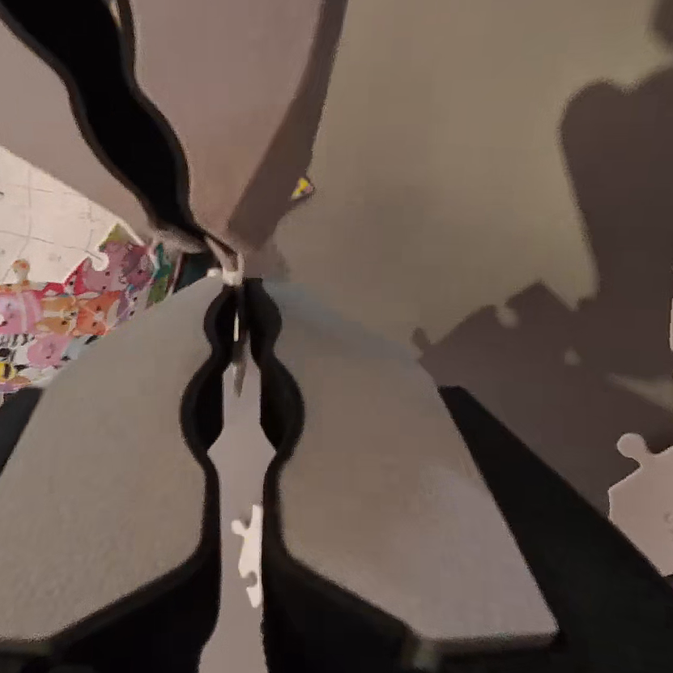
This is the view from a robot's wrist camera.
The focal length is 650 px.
Q: the depth at pixel (105,501)?
A) 41 millimeters
B) 135 millimeters
C) 74 millimeters
D) 22 millimeters
A: C) 74 millimeters
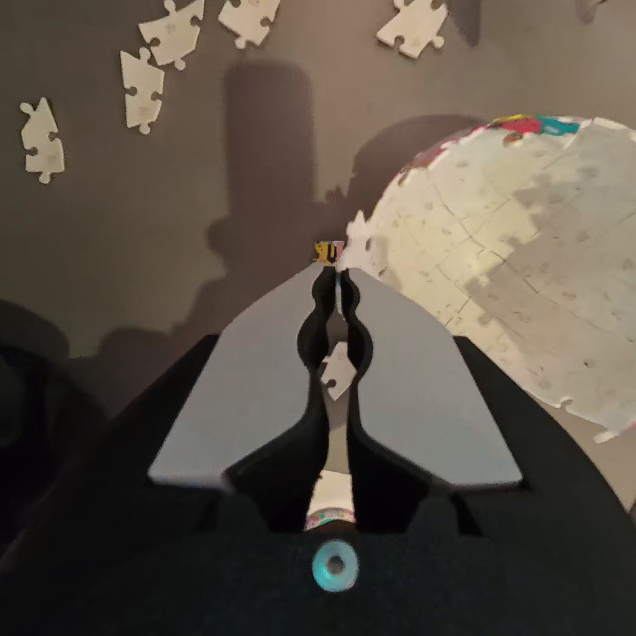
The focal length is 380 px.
Q: the depth at pixel (529,265)?
A) 87 millimeters
B) 18 millimeters
C) 40 millimeters
D) 188 millimeters
A: D) 188 millimeters
